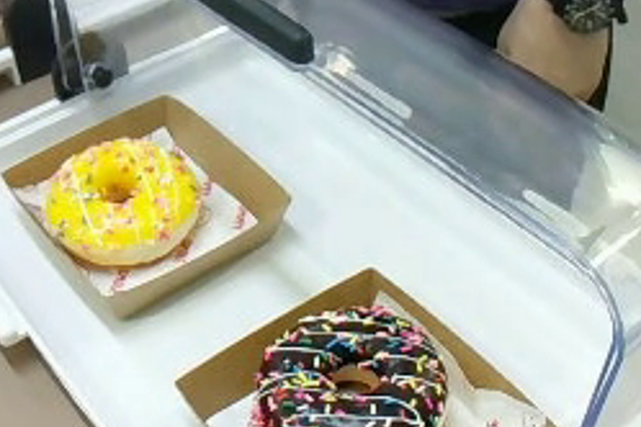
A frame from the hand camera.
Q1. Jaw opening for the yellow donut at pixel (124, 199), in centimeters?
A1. About 9.4 cm across.

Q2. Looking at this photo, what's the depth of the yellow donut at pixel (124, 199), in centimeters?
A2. The depth is 56.0 cm.

